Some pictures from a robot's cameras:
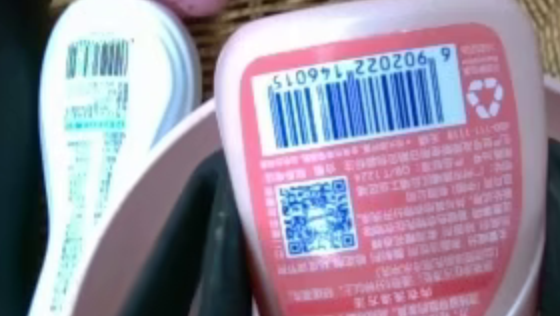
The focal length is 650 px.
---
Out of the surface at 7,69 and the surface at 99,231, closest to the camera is the surface at 99,231.
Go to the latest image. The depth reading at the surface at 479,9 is 96 millimetres.
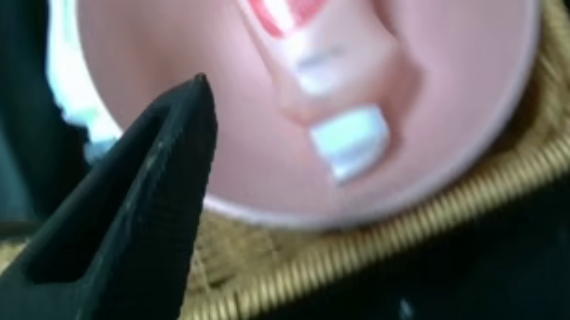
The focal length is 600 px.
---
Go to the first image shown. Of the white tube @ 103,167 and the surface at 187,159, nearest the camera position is the surface at 187,159.
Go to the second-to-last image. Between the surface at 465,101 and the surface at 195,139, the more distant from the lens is the surface at 195,139.
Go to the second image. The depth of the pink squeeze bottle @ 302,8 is 212 millimetres.
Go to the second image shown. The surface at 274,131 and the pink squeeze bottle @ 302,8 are 45 millimetres apart.
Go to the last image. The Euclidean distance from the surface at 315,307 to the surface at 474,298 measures 68 millimetres.
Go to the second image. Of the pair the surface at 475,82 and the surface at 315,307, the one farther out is the surface at 315,307.
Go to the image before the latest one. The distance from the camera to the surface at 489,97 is 95 millimetres.
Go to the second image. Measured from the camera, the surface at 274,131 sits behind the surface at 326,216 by 31 millimetres.
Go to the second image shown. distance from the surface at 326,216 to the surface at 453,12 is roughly 91 millimetres
